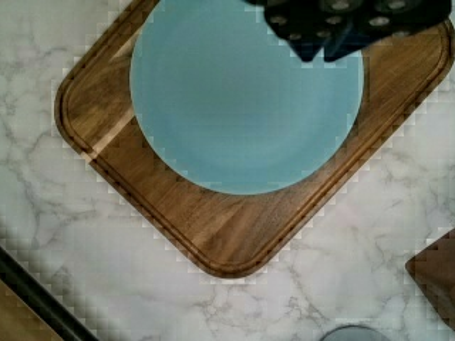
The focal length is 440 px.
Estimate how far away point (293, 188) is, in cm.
49.0
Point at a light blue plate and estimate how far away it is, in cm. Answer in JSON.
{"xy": [246, 112], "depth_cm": 48.9}
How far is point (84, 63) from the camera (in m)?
0.51
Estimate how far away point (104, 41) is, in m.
0.51
